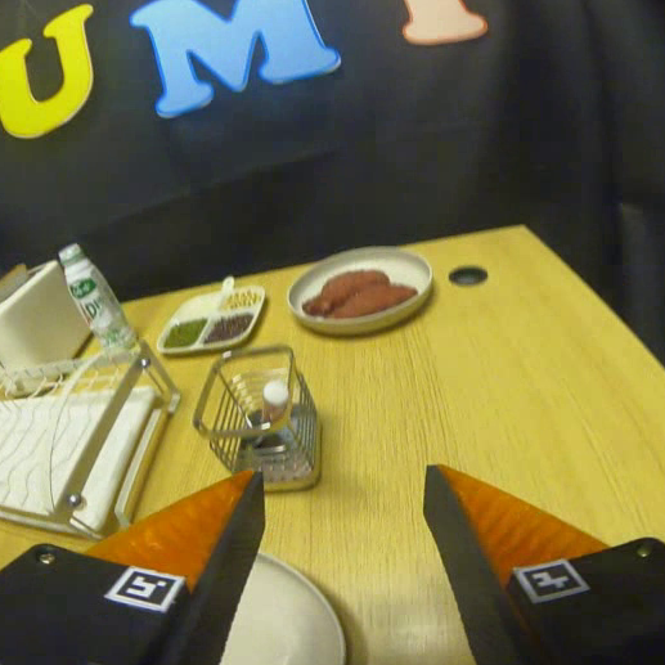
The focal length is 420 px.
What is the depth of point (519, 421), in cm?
33.5
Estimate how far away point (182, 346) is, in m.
0.540
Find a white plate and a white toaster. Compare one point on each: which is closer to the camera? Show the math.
White plate: at (394, 261), depth ~ 62.2 cm
White toaster: at (28, 332), depth ~ 48.9 cm
Depths: 48.9 < 62.2
Closer: white toaster
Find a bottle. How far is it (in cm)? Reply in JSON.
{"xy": [85, 281], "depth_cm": 51.6}
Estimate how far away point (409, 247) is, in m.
0.716
